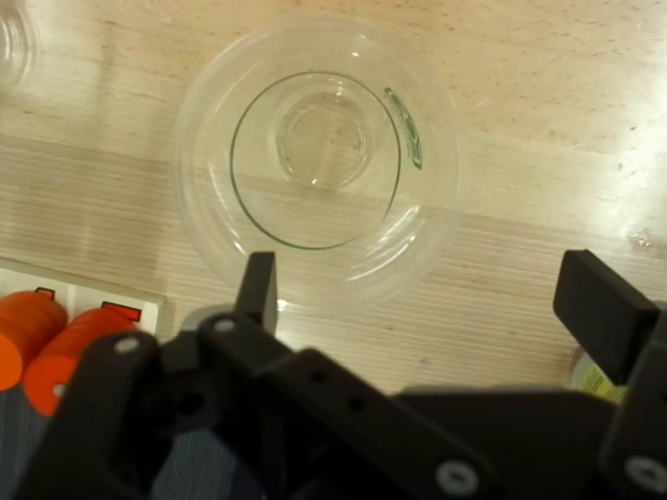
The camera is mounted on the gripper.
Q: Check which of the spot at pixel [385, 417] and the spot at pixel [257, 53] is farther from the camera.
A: The spot at pixel [257, 53].
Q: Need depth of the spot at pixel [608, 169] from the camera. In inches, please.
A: 10.7 inches.
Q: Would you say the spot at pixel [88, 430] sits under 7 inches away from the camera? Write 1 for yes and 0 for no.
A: 1
